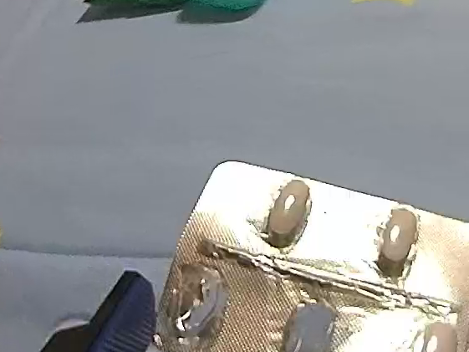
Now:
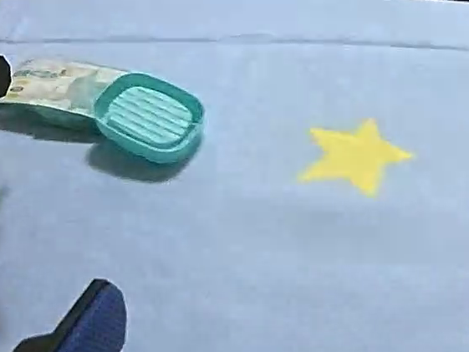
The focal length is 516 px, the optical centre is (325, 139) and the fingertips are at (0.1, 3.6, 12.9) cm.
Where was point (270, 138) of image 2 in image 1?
out of view
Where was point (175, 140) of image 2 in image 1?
out of view
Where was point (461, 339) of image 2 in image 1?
out of view
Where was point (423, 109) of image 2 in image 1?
out of view
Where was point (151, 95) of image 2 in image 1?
out of view
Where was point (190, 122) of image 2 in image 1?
out of view
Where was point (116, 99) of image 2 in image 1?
out of view
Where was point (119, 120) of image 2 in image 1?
out of view
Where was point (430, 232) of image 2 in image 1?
[458, 21]
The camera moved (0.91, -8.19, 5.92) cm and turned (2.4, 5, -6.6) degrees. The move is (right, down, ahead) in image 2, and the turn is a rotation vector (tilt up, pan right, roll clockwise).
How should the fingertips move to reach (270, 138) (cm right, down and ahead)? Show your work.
Same point in image 1: out of view, so can't triangulate
Depth ≈ 24.5 cm
Right of the camera = (x - centre x) × depth / focal length = (270 - 325) × 24.5 / 516 = -2.6 cm
Down from the camera = (y - centre y) × depth / focal length = (138 - 139) × 24.5 / 516 = 0.0 cm
From the fingertips = (right, down, depth) - fingertips = (-2.6, 0.0, 24.5) - (0.1, 3.6, 12.9) = (-2.7, -3.6, 11.6) cm
Between the fingers? no
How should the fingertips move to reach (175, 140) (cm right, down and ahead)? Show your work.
Same point in image 1: out of view, so can't triangulate
Depth ≈ 23.1 cm
Right of the camera ≈ -6.9 cm
Down from the camera ≈ 0.1 cm
From the fingertips = (right, down, depth) - fingertips = (-6.9, 0.1, 23.1) - (0.1, 3.6, 12.9) = (-7.0, -3.5, 10.2) cm
Between the fingers? no
